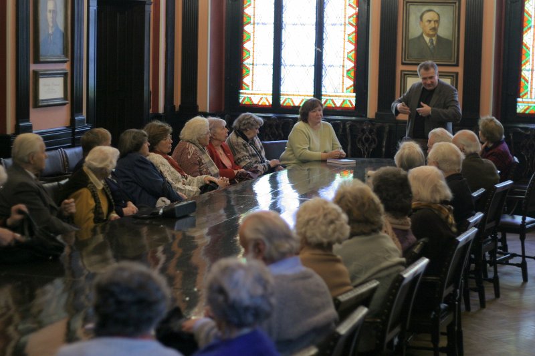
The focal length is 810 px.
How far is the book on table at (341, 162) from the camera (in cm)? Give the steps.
Edge pixels: (326, 162), (356, 162)
True size ≈ 29.1 cm
Size in the image = 356 - 326 = 30 px
Distance = focal length · true size / size in the image = 810 · 29.1 / 30 = 785.7 cm
